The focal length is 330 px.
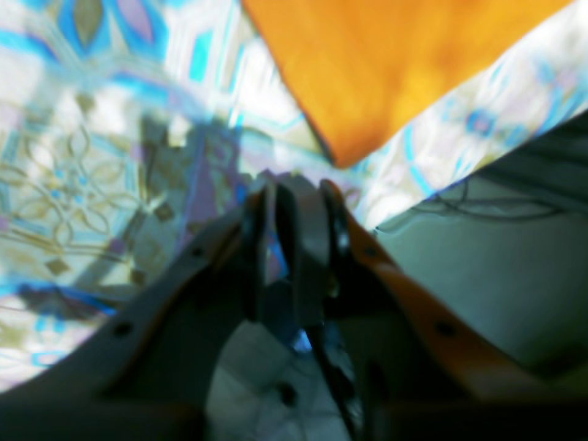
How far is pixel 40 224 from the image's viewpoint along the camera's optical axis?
0.14 m

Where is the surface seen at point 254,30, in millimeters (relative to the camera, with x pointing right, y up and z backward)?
(-16, 75, -131)

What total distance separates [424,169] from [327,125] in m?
0.06

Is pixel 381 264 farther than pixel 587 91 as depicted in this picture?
No

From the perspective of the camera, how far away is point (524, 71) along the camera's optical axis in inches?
6.53

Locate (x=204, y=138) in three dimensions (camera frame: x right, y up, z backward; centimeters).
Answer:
(-3.8, 3.5, -14.2)

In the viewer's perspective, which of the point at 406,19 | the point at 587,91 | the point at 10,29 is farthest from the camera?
the point at 587,91

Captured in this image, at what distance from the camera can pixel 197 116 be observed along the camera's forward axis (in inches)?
5.44

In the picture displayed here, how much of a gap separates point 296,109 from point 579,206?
222 millimetres

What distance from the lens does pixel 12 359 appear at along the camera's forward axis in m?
0.16

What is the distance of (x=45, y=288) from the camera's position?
15.1cm

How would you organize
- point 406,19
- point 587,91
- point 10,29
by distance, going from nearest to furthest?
1. point 10,29
2. point 406,19
3. point 587,91

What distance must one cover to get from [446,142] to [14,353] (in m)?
0.24

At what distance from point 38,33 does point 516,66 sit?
205mm

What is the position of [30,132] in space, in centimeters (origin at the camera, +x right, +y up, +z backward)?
(-10.1, 3.4, -12.7)

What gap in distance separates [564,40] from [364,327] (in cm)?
18.4

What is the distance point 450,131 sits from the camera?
16.8cm

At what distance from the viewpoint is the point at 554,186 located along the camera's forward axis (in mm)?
245

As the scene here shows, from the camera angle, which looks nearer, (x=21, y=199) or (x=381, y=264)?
(x=381, y=264)

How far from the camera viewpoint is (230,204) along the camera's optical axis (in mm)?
156

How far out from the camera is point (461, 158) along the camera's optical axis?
0.17m

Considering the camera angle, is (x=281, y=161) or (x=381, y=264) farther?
(x=281, y=161)

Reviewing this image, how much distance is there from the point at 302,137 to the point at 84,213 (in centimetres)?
10.0
